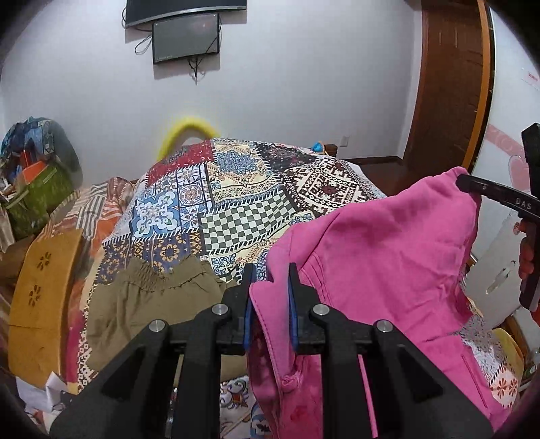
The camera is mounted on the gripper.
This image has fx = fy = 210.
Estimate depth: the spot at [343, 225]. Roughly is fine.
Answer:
0.14 m
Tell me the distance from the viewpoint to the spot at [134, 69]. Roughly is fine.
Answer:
0.79 m
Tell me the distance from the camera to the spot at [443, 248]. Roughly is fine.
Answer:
0.15 m
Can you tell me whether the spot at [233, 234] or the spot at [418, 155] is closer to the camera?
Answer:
The spot at [233, 234]
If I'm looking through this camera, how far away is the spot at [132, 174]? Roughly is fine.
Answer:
1.21 m
